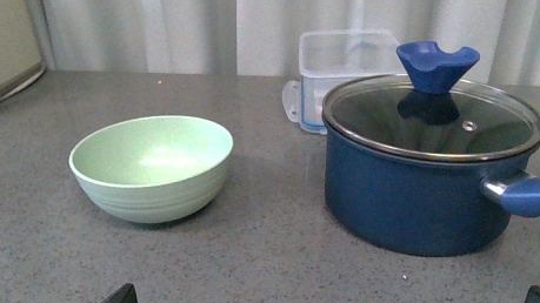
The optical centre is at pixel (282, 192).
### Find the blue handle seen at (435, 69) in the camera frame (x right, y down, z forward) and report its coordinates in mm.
(110, -88, 334)

